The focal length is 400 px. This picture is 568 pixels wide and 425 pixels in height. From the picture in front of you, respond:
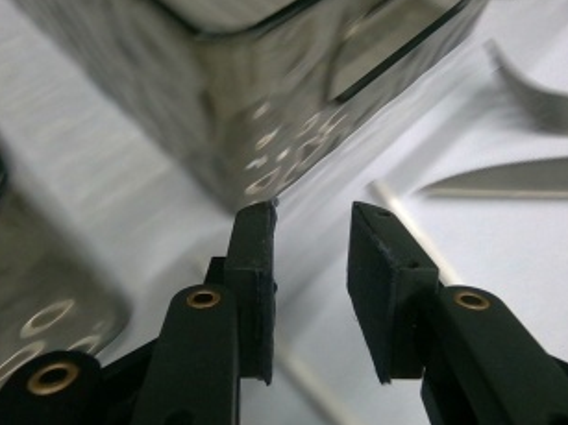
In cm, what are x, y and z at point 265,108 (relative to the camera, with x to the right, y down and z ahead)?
(-0.5, -2.6, 9.8)

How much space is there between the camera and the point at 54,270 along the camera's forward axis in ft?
0.429

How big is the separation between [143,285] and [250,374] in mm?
65

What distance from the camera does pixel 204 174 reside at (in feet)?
0.442

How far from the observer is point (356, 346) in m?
0.127

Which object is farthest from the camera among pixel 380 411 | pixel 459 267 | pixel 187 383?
pixel 459 267

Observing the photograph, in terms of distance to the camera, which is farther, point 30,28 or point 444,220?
point 30,28

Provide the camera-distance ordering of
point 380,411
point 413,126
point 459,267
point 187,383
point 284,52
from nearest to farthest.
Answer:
point 187,383 < point 284,52 < point 380,411 < point 459,267 < point 413,126

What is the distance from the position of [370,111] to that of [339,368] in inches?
3.79

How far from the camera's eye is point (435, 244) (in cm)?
14.3

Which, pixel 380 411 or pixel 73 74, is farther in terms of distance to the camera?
pixel 73 74

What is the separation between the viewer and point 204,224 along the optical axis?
5.59 inches

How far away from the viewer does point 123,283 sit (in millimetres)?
132

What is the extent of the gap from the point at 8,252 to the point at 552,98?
220mm

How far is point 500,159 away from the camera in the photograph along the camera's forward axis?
16.0cm

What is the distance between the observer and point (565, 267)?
0.465 feet

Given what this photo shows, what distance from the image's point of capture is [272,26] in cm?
7.7

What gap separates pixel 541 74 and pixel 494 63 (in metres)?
0.021

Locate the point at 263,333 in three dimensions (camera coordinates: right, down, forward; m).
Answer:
(-0.004, 0.024, 0.078)

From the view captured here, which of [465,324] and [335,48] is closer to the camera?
[465,324]

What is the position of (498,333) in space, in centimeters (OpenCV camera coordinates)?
(3.3, 1.9, 6.2)

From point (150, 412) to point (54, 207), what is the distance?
117 millimetres

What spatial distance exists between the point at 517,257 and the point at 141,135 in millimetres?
146
